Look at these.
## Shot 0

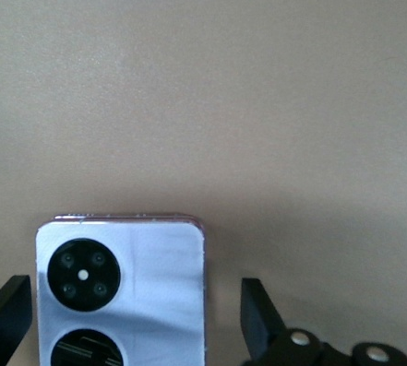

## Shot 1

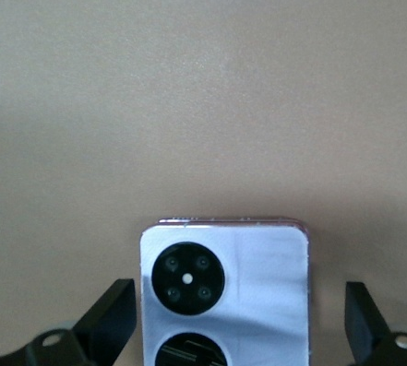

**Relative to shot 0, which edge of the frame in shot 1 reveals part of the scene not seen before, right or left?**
Left.

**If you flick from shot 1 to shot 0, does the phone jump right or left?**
Left.

